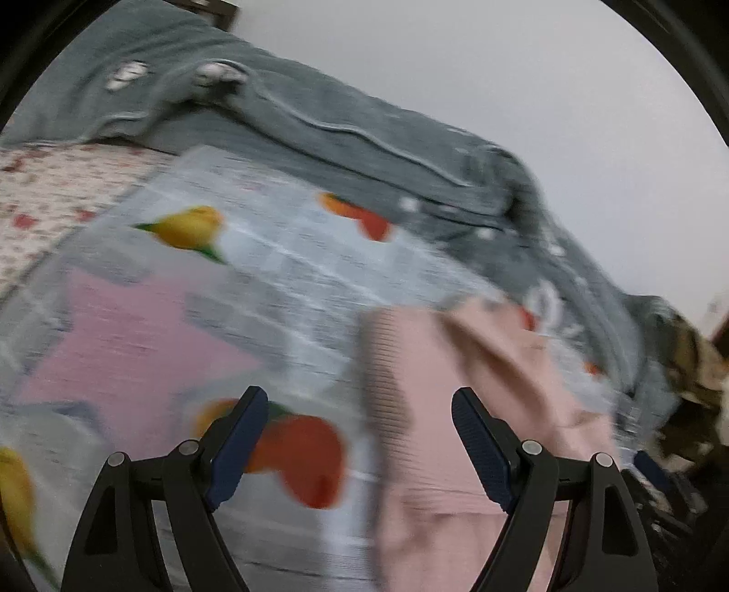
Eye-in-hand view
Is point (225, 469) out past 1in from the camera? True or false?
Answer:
true
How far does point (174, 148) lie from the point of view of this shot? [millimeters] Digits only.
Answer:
247
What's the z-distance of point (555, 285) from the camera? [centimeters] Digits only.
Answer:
37.9
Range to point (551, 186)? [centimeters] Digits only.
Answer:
57.3
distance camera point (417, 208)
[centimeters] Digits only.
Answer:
33.1
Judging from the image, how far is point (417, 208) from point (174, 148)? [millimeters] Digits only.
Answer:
326
